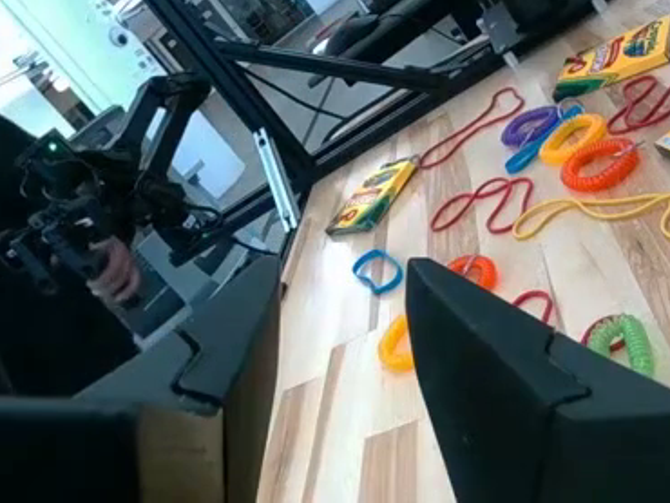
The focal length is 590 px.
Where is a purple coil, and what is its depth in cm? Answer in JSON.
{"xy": [531, 122], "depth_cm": 54.0}
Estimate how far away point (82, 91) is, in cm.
419.6
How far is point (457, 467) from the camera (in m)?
0.083
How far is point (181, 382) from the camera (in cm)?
6.2
